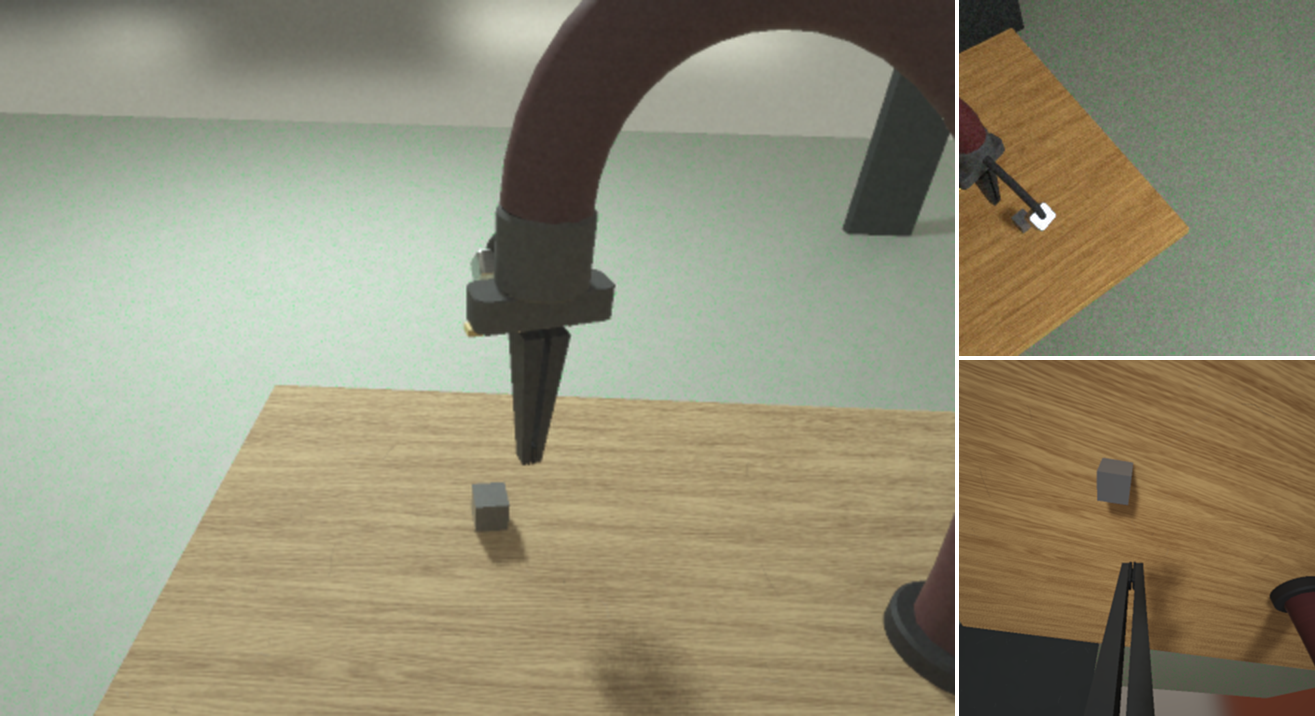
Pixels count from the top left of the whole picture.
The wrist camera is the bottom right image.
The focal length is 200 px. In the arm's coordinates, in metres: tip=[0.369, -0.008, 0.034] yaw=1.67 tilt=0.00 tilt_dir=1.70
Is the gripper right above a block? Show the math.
Block: pixel (1114, 481)
Going straight down, the gripper lands at: (1137, 502)
Offset right in the picture ≈ -0.018 m
Offset up in the picture ≈ 0.041 m
Picture right, in the arm's axes = (cos(yaw), sin(yaw)) = (cos(1.67), sin(1.67)) = (-0.099, 0.995)
Picture up, in the arm's axes = (-sin(yaw), cos(yaw)) = (-0.995, -0.099)
Move = offset right × picture right + offset up × picture up = -0.018 × (-0.099, 0.995) + 0.041 × (-0.995, -0.099) = (-0.039, -0.022) m
Goal = tip + move = (0.369, -0.008) + (-0.039, -0.022) = (0.330, -0.030) m
Distance to move = √((-0.039)² + (-0.022)²) = 0.045 m
Lined up (within 0.02 m)? 0.045 ≥ 0.02, so no
